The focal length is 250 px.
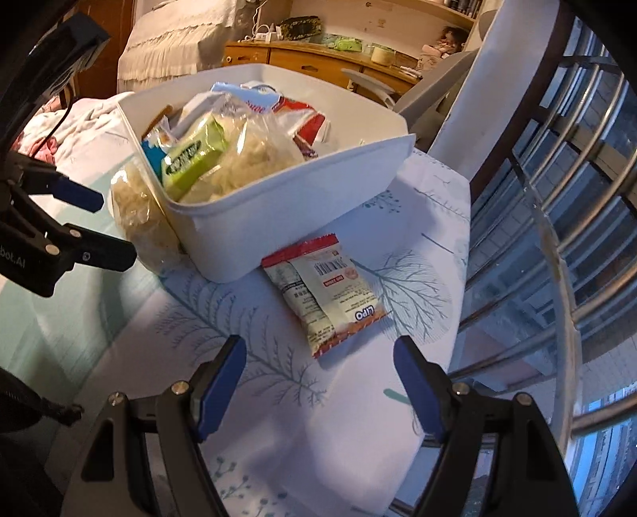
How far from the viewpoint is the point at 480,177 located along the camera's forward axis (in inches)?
22.70

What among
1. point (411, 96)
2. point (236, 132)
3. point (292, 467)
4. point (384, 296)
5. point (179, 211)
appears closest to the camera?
point (179, 211)

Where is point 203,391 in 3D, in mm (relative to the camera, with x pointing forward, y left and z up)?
(69, 40, -40)

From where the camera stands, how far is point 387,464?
12.2 cm

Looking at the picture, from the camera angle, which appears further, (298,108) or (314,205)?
(298,108)

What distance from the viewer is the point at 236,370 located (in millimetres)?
96

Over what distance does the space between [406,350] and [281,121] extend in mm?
172

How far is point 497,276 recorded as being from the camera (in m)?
0.918

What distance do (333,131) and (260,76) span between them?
0.185m

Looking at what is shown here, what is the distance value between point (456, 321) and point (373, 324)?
85 millimetres

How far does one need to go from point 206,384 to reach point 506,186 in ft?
2.637

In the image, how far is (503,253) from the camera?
371 mm

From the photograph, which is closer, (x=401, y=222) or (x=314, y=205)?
(x=314, y=205)

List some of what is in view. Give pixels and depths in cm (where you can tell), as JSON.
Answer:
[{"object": "white bin", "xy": [287, 223], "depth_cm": 15.8}, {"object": "red-and-white snack packet", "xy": [323, 290], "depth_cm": 16.8}, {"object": "green packet", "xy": [195, 155], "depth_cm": 14.1}, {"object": "bed", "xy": [167, 40]}, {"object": "wooden dresser", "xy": [319, 64], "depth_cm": 77.2}]

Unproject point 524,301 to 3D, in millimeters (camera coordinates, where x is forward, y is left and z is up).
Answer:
(897, -1027, -137)

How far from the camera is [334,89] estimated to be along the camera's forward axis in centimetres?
24.1

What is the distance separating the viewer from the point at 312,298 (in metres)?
0.164

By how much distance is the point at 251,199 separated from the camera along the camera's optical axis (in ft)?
0.365
